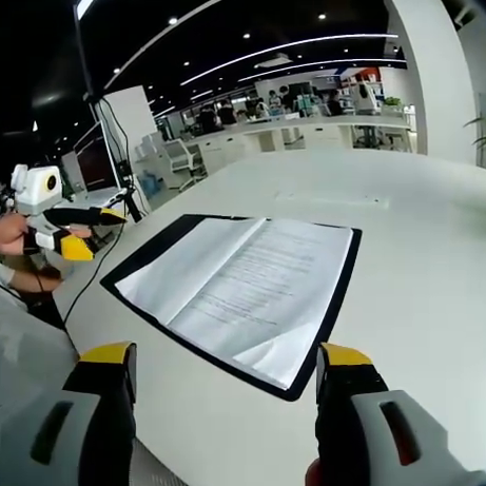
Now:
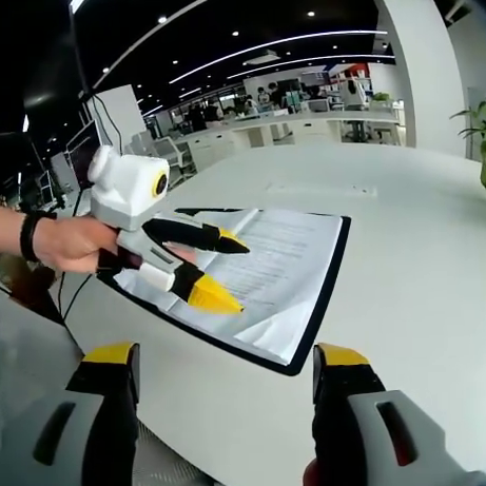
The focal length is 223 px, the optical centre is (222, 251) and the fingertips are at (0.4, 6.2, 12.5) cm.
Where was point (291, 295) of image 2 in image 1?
[296, 315]
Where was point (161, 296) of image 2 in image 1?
[162, 308]
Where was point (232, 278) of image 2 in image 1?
[235, 293]
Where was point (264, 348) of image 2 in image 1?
[263, 372]
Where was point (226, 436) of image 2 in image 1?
[220, 457]
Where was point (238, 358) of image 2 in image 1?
[238, 380]
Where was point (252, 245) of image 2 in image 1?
[257, 257]
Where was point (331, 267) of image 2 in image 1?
[339, 283]
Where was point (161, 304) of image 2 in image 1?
[162, 316]
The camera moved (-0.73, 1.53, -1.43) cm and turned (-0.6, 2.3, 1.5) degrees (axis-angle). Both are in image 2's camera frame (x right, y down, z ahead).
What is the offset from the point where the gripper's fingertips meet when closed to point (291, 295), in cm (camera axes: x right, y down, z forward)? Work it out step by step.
Match in image 1: (296, 315)
Lens distortion: too large to triangulate
Depth ≈ 26.8 cm
Right of the camera ≈ 8.8 cm
Down from the camera ≈ 5.6 cm
From the fingertips = (right, down, depth) − fingertips = (8.8, 5.6, 26.8) − (0.4, 6.2, 12.5) = (8.4, -0.6, 14.3) cm
If I closed now, would that point be between the fingertips? no
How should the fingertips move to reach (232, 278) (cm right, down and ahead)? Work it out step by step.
Match in image 1: (235, 293)
Lens distortion: small
With the camera's turn undone = (235, 293) rotated by (0.6, -2.3, -1.5) degrees = (227, 290)
Shift in y = 290 − 278 = 12 px
Pixels from centre = 290 − 251 = 39 px
Depth = (focal length × move down − pixels from centre × move ahead) / shift = (223 × 1.53 − 39 × (-1.43)) / 12 = (341.19 − (-55.77)) / 12 = 396.96 / 12 = 33.1 cm
Right of the camera = (x − centre x) × depth / focal length = (232 − 222) × 33.1 / 223 = 1.5 cm
Down from the camera = (y − centre y) × depth / focal length = (278 − 251) × 33.1 / 223 = 4.0 cm
From the fingertips = (right, down, depth) − fingertips = (1.5, 4.0, 33.1) − (0.4, 6.2, 12.5) = (1.1, -2.2, 20.6) cm
If I closed now, would that point be between the fingertips? no
